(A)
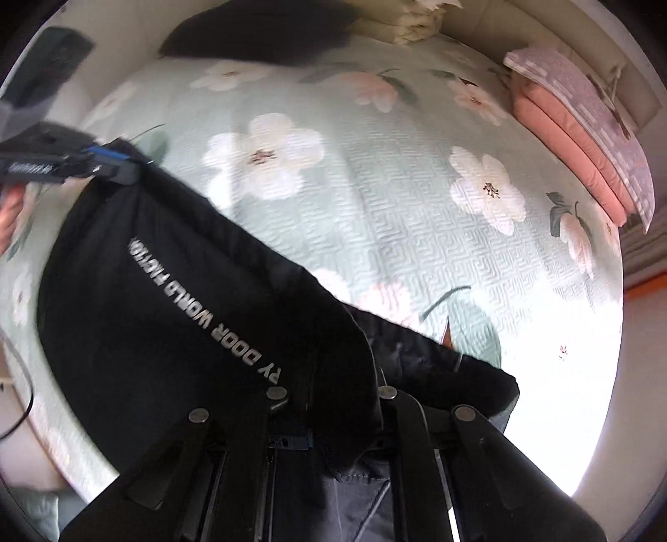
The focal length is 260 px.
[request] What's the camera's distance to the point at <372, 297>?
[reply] Approximately 29.0 centimeters.
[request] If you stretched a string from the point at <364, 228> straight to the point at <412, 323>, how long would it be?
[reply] Best guess: 13.1 centimeters.
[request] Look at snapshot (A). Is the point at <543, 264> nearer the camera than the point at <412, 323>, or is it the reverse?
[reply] I'd say the point at <412, 323>.
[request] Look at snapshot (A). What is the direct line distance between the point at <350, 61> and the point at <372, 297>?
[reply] It comes to 57.4 centimeters.
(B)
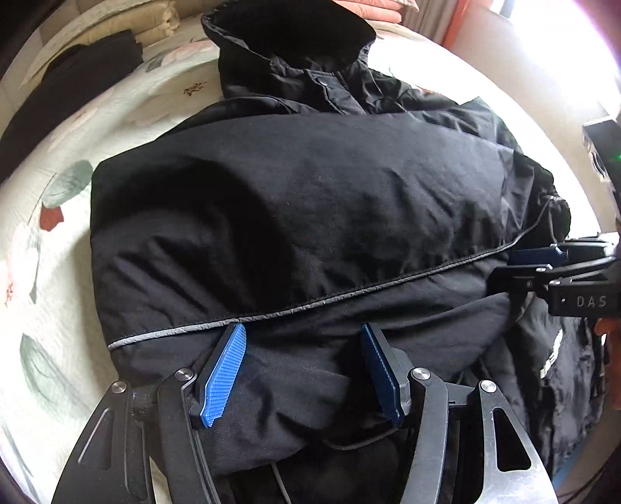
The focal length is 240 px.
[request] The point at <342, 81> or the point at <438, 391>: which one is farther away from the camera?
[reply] The point at <342, 81> is deeper.
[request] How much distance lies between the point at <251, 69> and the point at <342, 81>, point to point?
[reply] Somewhere around 10.5 centimeters.
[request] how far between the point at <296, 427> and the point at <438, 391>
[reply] 6.8 centimeters
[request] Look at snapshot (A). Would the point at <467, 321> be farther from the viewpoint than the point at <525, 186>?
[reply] no
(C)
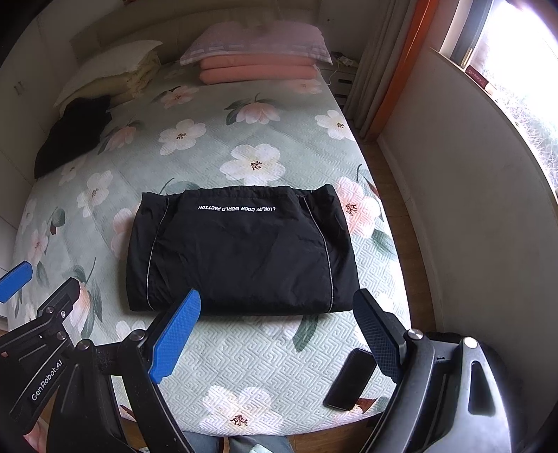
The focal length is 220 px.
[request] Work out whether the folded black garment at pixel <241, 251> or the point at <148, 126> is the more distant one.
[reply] The more distant is the point at <148, 126>.
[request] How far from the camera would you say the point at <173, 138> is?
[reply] Somewhere near 69.7 centimeters.
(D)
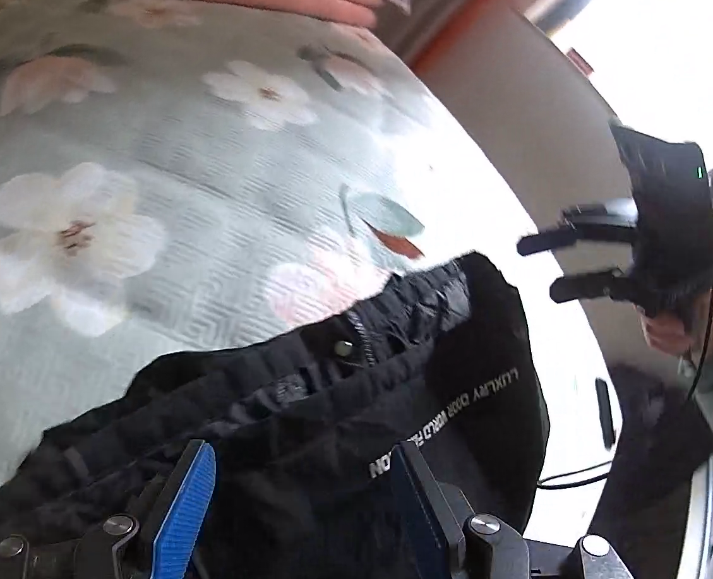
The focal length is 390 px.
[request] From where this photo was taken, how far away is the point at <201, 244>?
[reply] That's 37.1 centimeters.
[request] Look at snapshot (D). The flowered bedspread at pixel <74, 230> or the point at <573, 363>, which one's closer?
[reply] It's the flowered bedspread at pixel <74, 230>.
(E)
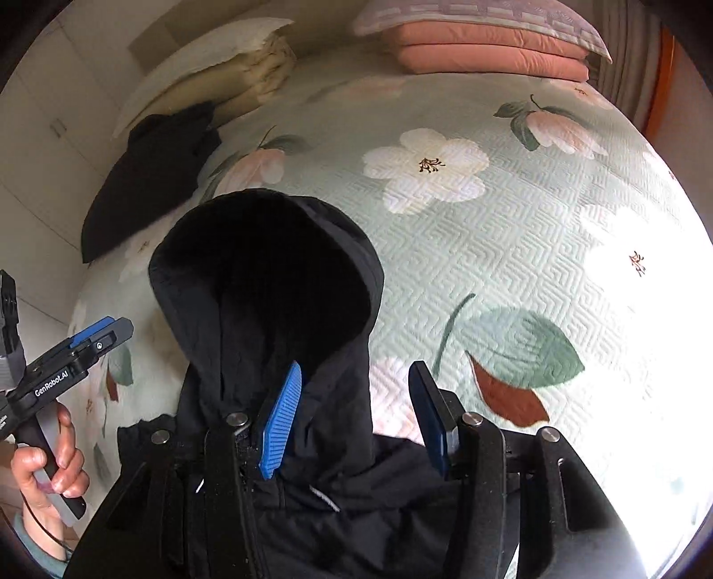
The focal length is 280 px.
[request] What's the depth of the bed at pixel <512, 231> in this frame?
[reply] Somewhere near 28.7 centimeters.
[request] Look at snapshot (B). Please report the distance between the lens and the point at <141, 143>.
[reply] The camera is 20.3 centimeters from the point at <141, 143>.
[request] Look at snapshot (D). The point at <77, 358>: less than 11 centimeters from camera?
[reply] no
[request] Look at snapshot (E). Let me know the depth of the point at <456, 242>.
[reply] The camera is 30.2 centimeters from the point at <456, 242>.
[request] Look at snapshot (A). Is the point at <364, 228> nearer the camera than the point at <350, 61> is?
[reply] yes
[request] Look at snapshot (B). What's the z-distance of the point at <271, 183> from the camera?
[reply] Looks like 11.6 centimeters.
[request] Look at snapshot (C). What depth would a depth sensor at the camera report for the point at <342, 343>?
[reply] Maybe 43.7 centimeters.
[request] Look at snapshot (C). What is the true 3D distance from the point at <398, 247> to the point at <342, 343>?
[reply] About 92.8 centimeters.
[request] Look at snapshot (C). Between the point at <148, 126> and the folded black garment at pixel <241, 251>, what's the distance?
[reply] It comes to 74.9 centimeters.
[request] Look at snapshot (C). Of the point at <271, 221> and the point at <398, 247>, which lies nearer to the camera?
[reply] It's the point at <271, 221>.
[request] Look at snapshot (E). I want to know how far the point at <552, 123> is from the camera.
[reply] About 36.0 centimeters from the camera.
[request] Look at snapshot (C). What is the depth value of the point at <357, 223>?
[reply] The point at <357, 223> sits about 57.9 centimeters away.
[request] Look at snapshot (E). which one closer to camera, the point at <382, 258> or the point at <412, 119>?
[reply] That's the point at <382, 258>.
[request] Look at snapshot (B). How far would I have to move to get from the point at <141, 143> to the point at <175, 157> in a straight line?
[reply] About 16.2 centimeters apart.
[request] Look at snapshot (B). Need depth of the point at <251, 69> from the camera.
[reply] The camera is 20.0 centimeters from the point at <251, 69>.
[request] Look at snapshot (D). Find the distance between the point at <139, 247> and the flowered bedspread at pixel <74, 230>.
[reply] Looks like 7.0 centimeters.
